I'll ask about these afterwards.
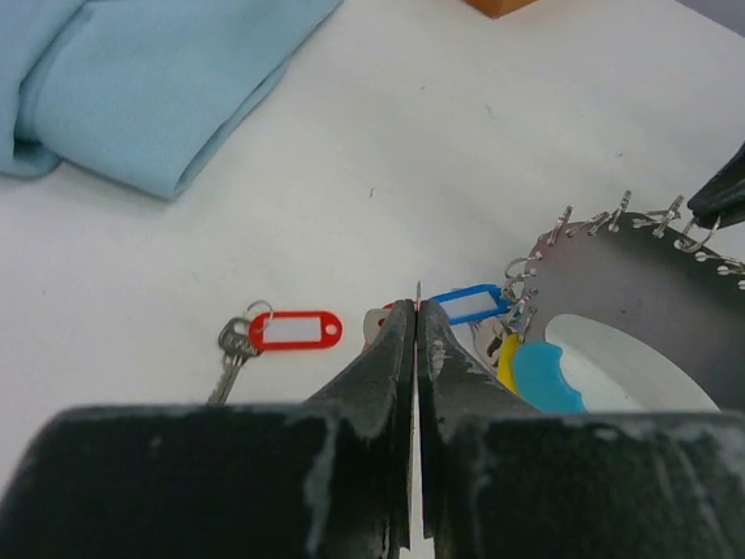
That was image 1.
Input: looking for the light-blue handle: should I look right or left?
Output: right
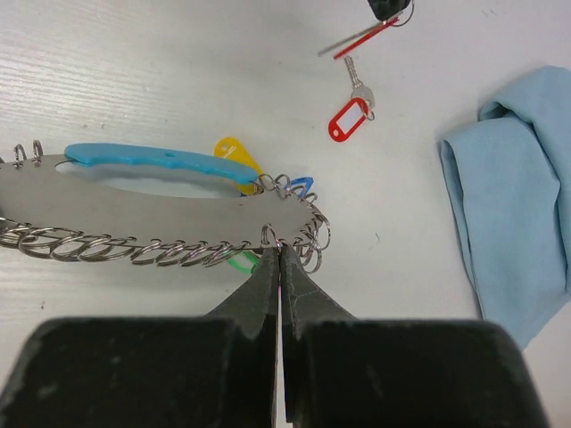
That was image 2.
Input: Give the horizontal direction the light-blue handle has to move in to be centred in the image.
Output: right
